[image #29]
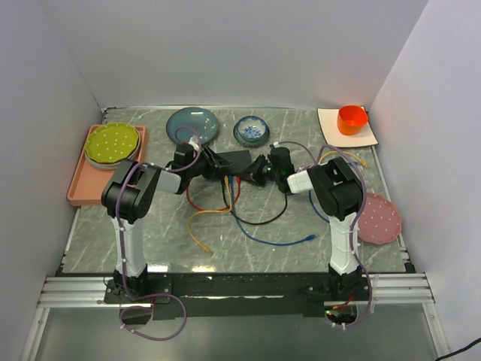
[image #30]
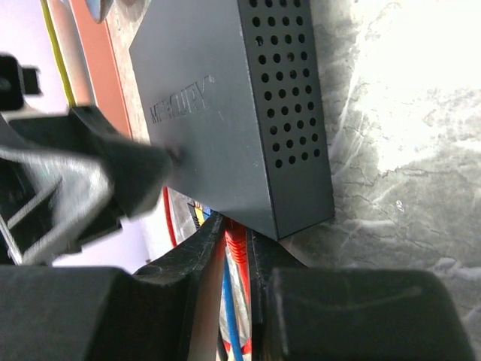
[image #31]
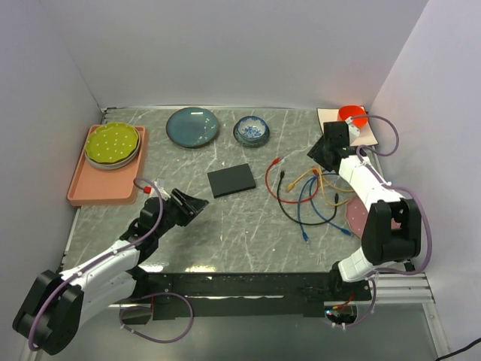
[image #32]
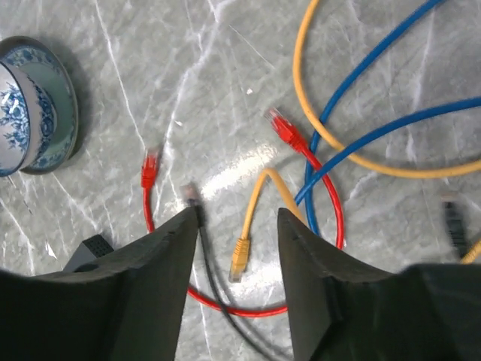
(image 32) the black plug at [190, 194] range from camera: 30 cm
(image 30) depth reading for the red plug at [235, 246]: 14 cm
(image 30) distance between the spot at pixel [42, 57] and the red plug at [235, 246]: 64 cm
